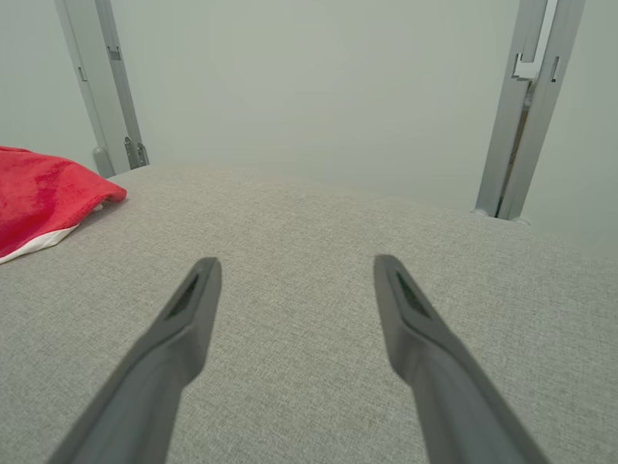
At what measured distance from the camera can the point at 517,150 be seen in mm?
661

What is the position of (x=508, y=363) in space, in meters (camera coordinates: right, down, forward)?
(0.124, 0.082, 0.244)

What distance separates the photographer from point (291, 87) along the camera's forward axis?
0.817 m

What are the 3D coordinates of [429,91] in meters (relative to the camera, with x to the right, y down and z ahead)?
(0.209, -0.242, 0.679)

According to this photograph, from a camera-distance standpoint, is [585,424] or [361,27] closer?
[585,424]

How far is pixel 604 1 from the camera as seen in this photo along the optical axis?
51.5 cm

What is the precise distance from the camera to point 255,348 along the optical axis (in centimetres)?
25.8

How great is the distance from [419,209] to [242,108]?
24.16 inches

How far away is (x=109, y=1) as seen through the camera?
0.980 metres

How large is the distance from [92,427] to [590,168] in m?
0.732

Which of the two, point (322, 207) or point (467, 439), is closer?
point (467, 439)

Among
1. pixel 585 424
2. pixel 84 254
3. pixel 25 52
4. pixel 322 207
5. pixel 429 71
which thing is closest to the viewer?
pixel 585 424

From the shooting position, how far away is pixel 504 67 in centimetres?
60.8

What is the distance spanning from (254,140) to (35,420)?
0.790 metres

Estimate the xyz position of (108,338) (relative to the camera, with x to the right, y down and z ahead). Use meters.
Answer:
(-0.147, 0.079, 0.273)

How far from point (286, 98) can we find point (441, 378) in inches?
32.62

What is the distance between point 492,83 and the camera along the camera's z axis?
0.627 meters

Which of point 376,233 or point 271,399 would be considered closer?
point 271,399

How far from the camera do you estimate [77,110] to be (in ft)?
3.361

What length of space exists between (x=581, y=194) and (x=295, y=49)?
0.569m

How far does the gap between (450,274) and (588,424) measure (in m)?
0.136

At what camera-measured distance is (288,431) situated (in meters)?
0.210

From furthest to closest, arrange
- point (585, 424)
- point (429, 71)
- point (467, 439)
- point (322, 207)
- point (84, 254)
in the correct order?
point (429, 71) → point (322, 207) → point (84, 254) → point (585, 424) → point (467, 439)
